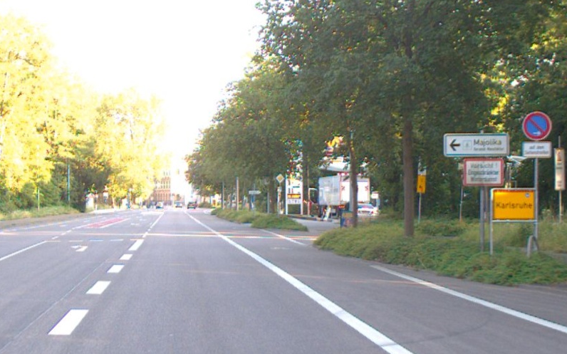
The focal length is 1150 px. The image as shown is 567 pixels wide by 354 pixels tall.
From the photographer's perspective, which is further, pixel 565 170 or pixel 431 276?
pixel 565 170

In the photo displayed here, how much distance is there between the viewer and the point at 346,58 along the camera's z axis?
28944mm

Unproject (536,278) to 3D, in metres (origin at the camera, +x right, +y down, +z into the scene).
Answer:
(5.06, 1.94, 23.53)

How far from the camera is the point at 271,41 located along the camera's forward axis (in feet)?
107

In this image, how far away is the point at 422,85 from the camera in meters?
28.8

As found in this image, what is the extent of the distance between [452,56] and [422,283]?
12.2m

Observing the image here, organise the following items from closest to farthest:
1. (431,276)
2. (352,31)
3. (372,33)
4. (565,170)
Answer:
(431,276)
(352,31)
(372,33)
(565,170)

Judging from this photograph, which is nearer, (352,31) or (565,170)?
(352,31)

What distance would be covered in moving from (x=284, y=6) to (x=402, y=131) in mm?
5301

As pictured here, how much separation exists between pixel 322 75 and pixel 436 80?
642 centimetres

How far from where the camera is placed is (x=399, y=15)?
29744 millimetres

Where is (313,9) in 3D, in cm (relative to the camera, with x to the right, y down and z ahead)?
(79, -423, 3068)

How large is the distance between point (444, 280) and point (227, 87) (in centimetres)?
4959

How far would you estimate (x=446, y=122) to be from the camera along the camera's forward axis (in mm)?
29977

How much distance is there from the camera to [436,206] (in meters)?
77.2

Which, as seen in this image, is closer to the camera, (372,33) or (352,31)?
(352,31)

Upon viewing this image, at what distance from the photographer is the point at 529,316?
1727 centimetres

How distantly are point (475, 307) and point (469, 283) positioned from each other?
5540mm

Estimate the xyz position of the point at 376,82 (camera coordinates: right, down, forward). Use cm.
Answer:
(235, -228, 2958)

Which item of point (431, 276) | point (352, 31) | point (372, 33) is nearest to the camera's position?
point (431, 276)

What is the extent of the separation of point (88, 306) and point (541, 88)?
165ft

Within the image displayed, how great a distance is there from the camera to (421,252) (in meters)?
29.2

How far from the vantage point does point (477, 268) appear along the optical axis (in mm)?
25960
